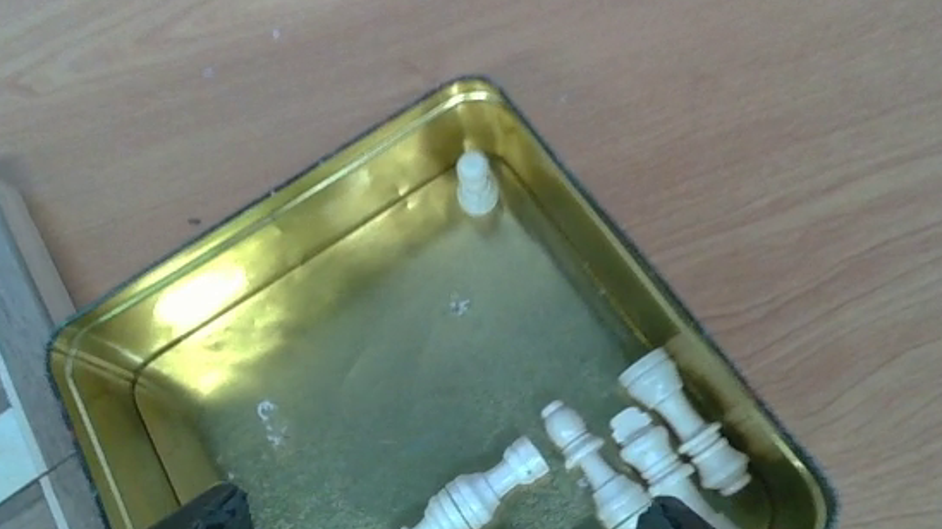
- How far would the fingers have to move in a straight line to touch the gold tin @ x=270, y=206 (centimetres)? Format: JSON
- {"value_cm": 15}
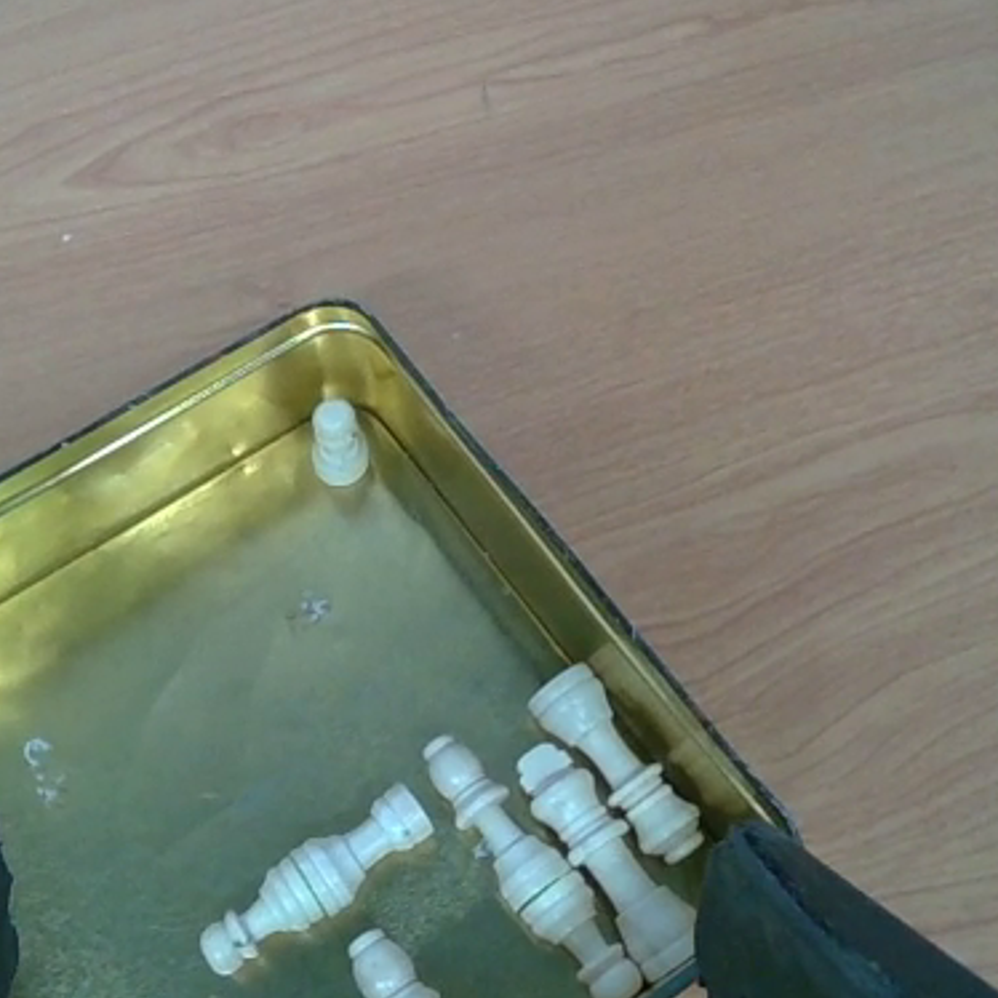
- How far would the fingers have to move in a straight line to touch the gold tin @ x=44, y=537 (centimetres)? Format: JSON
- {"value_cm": 20}
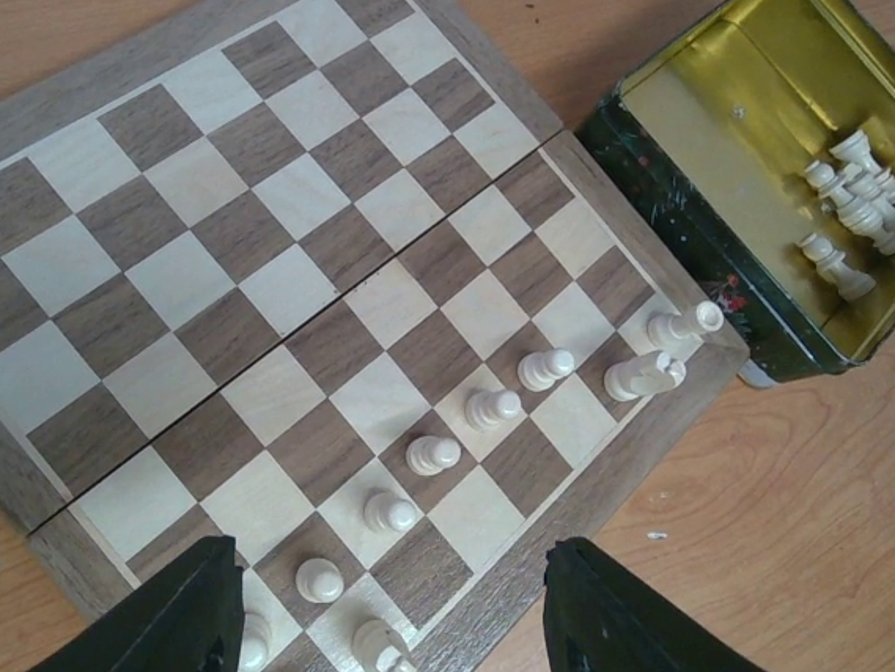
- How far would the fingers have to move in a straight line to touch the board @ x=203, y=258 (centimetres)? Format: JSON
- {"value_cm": 18}
